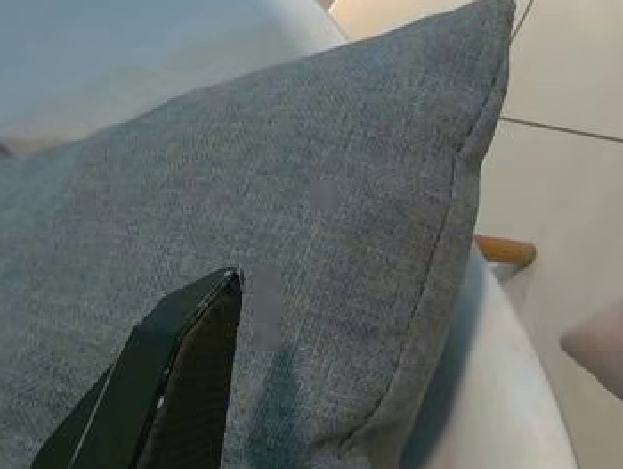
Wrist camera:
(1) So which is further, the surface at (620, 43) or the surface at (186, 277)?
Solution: surface at (620, 43)
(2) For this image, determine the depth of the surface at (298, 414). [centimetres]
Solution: 15.9
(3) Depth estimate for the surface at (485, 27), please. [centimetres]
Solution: 20.7
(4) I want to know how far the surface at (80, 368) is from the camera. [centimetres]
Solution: 18.0
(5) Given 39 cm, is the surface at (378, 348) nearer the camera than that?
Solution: yep
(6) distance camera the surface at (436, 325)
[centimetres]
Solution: 17.7
